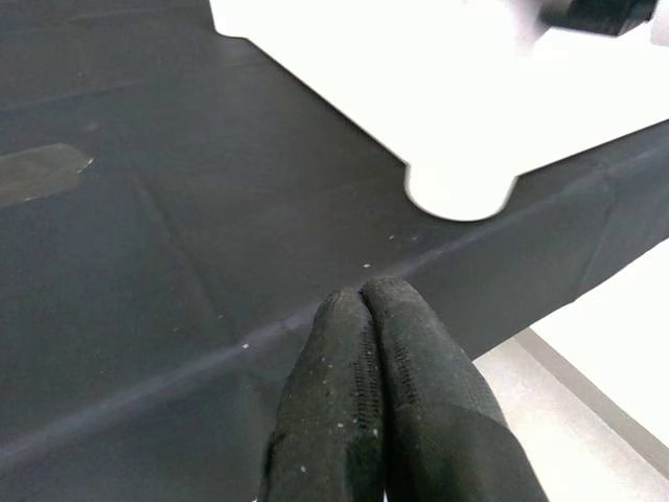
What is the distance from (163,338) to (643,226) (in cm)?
35.7

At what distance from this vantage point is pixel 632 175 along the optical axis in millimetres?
286

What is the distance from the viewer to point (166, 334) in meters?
0.19

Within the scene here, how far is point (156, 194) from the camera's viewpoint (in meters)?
0.25

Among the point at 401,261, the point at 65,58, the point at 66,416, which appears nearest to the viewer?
the point at 66,416

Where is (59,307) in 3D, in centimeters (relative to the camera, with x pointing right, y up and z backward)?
(-12.6, -2.5, -19.4)

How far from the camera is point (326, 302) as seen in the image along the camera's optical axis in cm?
8.8

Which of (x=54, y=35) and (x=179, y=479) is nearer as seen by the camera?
(x=179, y=479)

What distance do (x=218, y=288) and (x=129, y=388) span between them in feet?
0.19

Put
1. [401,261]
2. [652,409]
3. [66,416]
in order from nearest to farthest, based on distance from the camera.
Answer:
1. [66,416]
2. [401,261]
3. [652,409]

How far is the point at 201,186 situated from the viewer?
0.839 ft

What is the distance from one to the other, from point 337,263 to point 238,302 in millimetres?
53

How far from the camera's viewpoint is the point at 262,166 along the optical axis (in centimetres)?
27.2

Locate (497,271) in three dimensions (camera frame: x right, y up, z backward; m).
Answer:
(0.098, -0.011, -0.260)

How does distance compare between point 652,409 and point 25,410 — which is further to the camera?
point 652,409

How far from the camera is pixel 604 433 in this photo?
0.83 meters

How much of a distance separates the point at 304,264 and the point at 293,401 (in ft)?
0.51

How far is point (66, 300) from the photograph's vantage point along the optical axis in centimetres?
19.6

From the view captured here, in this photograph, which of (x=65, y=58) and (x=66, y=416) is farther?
(x=65, y=58)

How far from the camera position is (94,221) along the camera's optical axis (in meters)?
0.23

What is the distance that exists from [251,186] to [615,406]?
825mm

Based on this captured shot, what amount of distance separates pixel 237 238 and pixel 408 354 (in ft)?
0.57

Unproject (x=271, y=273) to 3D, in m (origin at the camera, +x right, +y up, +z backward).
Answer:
(-0.032, -0.010, -0.212)
